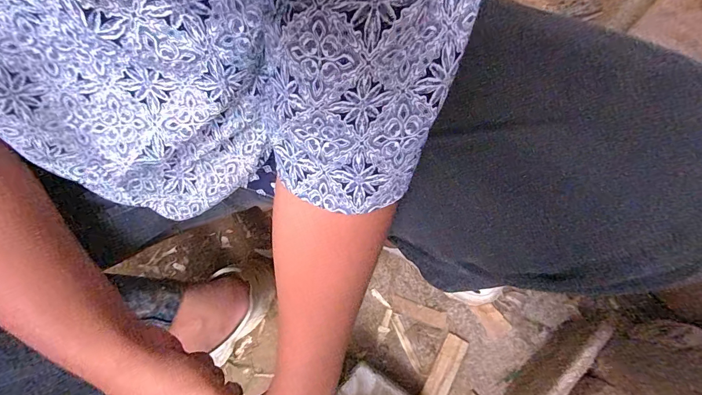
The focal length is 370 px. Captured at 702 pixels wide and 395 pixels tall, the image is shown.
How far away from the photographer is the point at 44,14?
18.5cm

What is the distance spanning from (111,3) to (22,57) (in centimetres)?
7.9

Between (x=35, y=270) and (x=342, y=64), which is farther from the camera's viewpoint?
(x=35, y=270)

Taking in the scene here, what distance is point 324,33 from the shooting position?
16.4cm

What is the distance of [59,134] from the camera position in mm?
245

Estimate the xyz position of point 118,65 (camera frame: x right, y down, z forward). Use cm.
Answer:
(-13.6, -7.7, 21.7)

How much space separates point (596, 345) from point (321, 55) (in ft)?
1.661

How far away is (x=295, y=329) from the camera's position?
0.294 meters

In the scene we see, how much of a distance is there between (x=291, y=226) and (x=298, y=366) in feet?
0.407

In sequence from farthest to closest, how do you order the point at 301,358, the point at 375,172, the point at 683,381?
the point at 683,381, the point at 301,358, the point at 375,172

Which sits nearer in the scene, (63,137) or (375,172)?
(375,172)

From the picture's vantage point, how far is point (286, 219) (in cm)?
26.8

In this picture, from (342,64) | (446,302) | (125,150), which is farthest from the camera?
(446,302)

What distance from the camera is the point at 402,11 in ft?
0.510

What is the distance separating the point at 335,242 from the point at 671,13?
340mm

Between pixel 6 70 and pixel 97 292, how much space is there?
160mm

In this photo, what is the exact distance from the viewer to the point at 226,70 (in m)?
0.215

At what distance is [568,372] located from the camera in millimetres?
464

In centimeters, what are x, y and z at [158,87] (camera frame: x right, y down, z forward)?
(-12.1, -6.9, 23.2)

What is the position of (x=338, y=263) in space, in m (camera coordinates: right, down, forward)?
(-0.009, 0.045, 0.253)

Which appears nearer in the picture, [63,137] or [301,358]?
[63,137]

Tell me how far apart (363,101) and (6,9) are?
184 millimetres

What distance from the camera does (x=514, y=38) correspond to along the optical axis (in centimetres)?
28.1
